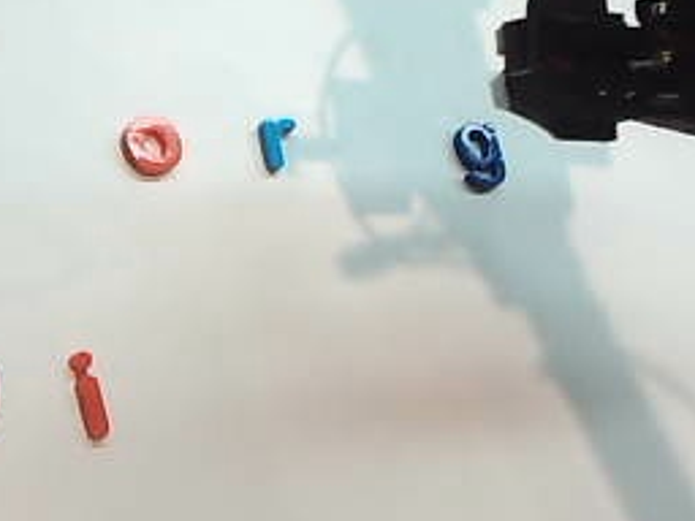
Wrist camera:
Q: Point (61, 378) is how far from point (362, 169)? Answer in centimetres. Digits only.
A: 16.9
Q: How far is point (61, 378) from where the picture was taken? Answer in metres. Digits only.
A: 0.449
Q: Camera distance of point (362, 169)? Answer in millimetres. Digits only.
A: 546
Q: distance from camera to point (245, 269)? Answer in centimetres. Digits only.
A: 50.1
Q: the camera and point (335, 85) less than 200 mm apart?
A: no
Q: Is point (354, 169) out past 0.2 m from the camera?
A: yes
